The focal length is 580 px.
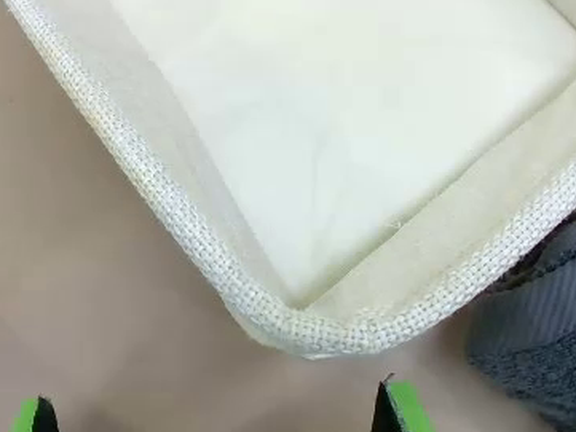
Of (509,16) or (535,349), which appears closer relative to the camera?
(535,349)

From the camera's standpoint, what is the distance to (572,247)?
183 millimetres

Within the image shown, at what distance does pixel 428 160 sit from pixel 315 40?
74 mm

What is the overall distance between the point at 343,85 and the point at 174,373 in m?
0.146

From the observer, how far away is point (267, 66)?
0.254 meters

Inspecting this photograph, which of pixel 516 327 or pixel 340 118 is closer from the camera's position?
pixel 516 327

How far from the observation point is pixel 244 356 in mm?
238

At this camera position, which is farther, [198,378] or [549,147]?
[198,378]

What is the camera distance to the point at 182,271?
0.243 metres

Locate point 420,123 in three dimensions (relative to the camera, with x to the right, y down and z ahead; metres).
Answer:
(0.059, -0.041, 0.249)

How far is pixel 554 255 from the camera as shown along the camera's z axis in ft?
0.604

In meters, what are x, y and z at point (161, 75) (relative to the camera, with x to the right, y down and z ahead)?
(-0.055, -0.064, 0.251)

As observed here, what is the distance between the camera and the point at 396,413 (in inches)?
4.94

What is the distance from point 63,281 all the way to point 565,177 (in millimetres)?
208

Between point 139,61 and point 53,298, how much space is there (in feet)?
0.370

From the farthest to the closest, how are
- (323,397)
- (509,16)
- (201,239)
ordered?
1. (509,16)
2. (323,397)
3. (201,239)

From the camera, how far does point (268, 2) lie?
0.852 ft

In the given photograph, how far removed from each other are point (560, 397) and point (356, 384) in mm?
88

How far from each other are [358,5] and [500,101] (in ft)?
0.258

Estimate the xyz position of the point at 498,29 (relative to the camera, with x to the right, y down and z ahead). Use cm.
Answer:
(10.3, -8.9, 25.7)

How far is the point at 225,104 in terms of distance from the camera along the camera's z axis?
25.1cm

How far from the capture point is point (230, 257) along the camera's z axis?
110mm

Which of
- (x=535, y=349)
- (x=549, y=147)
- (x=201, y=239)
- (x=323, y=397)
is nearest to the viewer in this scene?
(x=201, y=239)
